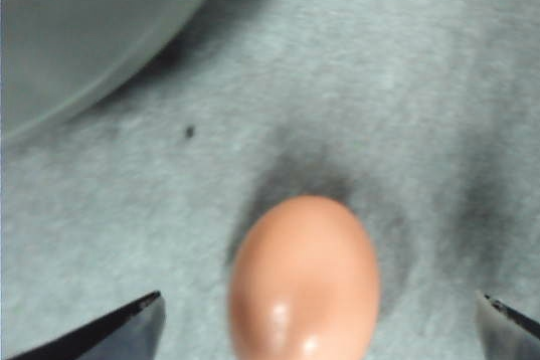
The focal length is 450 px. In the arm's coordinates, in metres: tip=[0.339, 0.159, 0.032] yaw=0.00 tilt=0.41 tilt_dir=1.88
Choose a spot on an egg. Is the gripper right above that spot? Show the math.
Egg: pixel (305, 278)
Where the gripper would land: (329, 304)
Gap right in the image ~ -0.004 m
Gap up in the image ~ 0.010 m
Image right, in the arm's axes = (cos(yaw), sin(yaw)) = (cos(0.00), sin(0.00)) = (1.000, 0.000)
Image up, in the arm's axes = (-sin(yaw), cos(yaw)) = (0.000, 1.000)
Move = gap right * image right + gap up * image up = -0.004 * (1.000, 0.000) + 0.010 * (0.000, 1.000) = (-0.004, 0.010) m
Target = tip + move = (0.339, 0.159) + (-0.004, 0.010) = (0.335, 0.169) m
Length of the move = sqrt((-0.004)**2 + 0.010**2) = 0.011 m
Lined up (within 0.02 m)? 0.011 < 0.02, so yes
